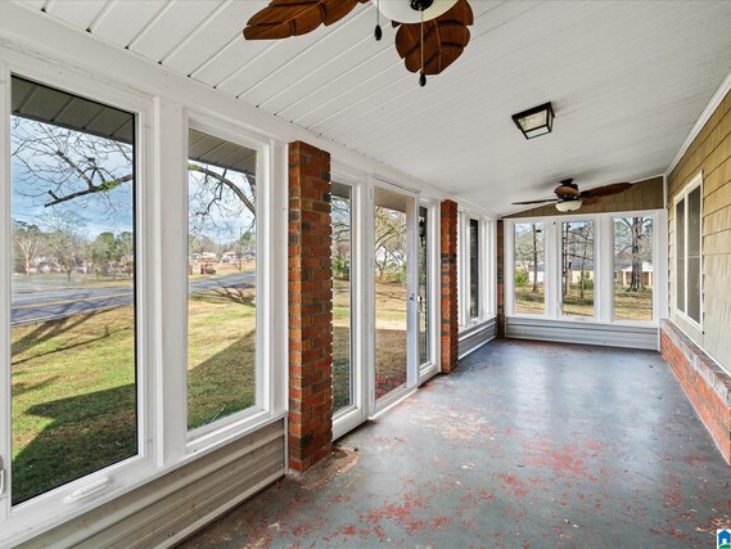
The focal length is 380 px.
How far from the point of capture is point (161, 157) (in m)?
1.99

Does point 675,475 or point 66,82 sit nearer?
point 66,82

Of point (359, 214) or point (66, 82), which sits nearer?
point (66, 82)

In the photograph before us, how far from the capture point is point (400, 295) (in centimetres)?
455

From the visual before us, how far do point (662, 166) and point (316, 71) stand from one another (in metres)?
6.16

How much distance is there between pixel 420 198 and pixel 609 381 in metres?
3.38

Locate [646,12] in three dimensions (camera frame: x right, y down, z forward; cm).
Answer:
(148, -138, 206)

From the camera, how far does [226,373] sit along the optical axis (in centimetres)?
247

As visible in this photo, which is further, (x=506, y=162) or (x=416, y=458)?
(x=506, y=162)

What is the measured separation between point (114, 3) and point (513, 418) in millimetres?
4161

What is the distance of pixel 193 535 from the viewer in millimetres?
2100

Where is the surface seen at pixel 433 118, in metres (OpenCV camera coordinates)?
(0.53, -1.21, 3.00)

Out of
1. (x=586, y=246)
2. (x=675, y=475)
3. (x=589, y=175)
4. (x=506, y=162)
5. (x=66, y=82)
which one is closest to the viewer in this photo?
(x=66, y=82)

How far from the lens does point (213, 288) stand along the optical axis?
2373 millimetres

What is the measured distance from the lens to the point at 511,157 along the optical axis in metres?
4.27

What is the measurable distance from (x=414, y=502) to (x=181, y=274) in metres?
1.99

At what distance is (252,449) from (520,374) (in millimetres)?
4010

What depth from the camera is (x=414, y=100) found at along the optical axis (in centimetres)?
264

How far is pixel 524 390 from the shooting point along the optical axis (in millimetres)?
4646

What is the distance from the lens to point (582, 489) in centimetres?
259

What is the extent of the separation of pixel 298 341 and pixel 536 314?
6.30 m

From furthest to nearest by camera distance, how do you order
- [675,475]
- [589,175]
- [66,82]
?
1. [589,175]
2. [675,475]
3. [66,82]

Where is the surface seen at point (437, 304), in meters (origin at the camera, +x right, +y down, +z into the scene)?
(0.95, 0.39, 5.12)
